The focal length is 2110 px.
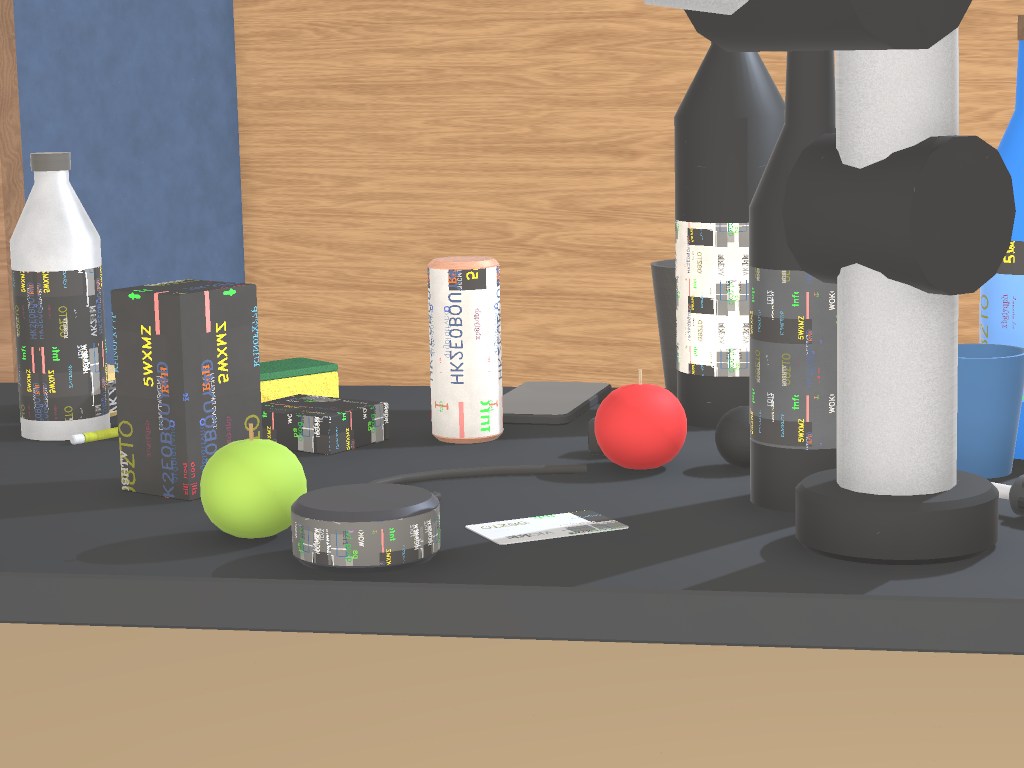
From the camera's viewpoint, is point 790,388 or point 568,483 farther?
point 568,483

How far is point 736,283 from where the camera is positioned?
5.145 ft

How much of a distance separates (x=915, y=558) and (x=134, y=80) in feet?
12.85

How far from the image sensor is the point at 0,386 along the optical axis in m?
1.87

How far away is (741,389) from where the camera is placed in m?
1.58

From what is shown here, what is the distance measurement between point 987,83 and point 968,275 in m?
3.21

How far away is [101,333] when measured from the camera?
1618mm

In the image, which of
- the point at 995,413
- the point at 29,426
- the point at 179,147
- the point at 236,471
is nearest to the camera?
the point at 236,471

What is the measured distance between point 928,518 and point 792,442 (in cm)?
15.3

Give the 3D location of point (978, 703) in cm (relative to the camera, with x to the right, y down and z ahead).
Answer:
(65.3, 44.7, 295.5)

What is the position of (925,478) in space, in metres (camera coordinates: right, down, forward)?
(0.232, 0.053, 1.183)

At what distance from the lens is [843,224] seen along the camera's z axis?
1166 millimetres

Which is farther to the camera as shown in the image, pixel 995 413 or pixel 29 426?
pixel 29 426

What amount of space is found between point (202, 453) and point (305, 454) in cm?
15.5

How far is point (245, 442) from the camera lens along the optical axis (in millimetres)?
1260

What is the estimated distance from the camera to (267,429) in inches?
61.07

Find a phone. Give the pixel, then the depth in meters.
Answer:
[551,402], 1.674 meters

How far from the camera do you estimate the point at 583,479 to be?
4.650 feet
